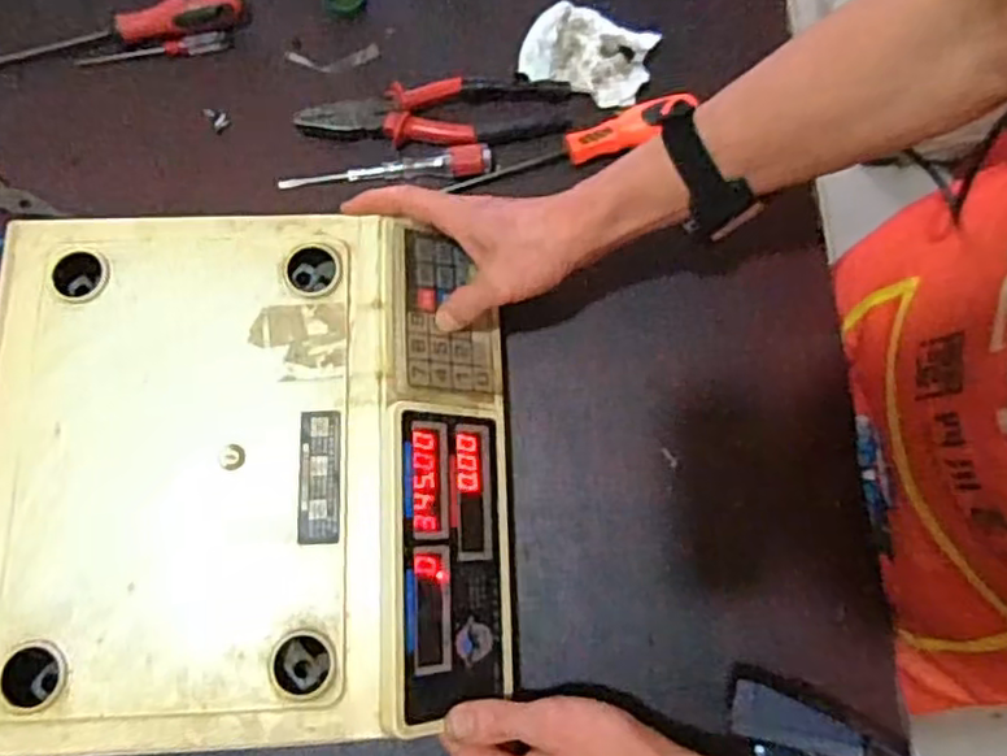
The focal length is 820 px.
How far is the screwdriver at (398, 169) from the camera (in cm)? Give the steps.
Opposite edges: (279, 190), (492, 154)
Actual size parallel to the image plane ≈ 16.7 cm
Apparent size = √((492 - 279)² + (190 - 154)²) = 216 px
Depth = focal length × actual size / apparent size = 820 × 16.7 / 216 = 63.4 cm
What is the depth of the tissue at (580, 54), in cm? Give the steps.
Opposite edges: (526, 32), (650, 79)
Actual size parallel to the image plane ≈ 10.6 cm
Apparent size = √((650 - 526)² + (79 - 32)²) = 133 px
Depth = focal length × actual size / apparent size = 820 × 10.6 / 133 = 65.4 cm
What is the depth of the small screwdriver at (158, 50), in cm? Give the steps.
Opposite edges: (74, 63), (232, 40)
Actual size parallel to the image plane ≈ 12.9 cm
Apparent size = √((232 - 74)² + (63 - 40)²) = 160 px
Depth = focal length × actual size / apparent size = 820 × 12.9 / 160 = 66.1 cm
